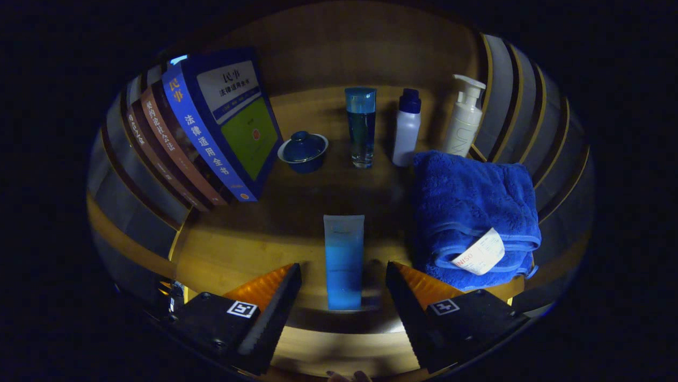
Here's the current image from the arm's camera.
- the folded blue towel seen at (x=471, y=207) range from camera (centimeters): 11
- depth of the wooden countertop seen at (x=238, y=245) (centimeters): 19
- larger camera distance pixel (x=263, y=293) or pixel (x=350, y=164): pixel (x=350, y=164)
